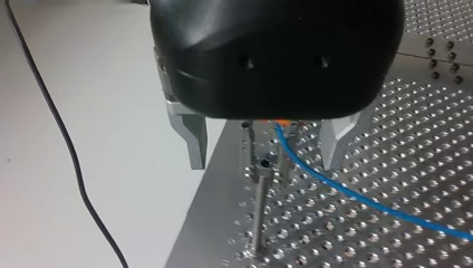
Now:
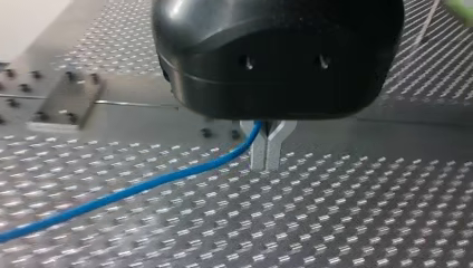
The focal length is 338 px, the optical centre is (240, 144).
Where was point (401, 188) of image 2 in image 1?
out of view
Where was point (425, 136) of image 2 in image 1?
out of view
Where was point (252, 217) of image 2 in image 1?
out of view
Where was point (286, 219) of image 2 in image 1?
out of view
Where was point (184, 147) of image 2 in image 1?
[421, 84]
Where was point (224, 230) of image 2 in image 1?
[463, 142]
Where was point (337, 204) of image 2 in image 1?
out of view
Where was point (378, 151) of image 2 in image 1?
out of view
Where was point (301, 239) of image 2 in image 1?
out of view
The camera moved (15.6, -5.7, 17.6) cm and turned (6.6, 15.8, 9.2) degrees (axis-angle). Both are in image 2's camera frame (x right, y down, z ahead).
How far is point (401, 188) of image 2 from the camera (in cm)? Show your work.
Match in image 1: out of view, so can't triangulate
Estimated depth ≈ 33.5 cm
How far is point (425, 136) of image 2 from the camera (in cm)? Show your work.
Match in image 1: out of view, so can't triangulate
Estimated depth ≈ 40.3 cm
